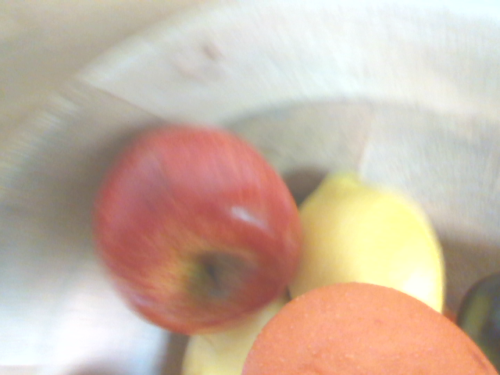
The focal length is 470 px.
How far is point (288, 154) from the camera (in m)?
0.220
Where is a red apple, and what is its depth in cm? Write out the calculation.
Location: (198, 234)
Edge pixels: (109, 269), (281, 179)
Size in pixels = √((281 − 109)² + (269 − 179)²) = 194 px
True size ≈ 7.1 cm
Depth = focal length × true size ÷ size in pixels = 470 × 7.1 ÷ 194 = 17.2 cm
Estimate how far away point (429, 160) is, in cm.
21.2
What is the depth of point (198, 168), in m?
0.159
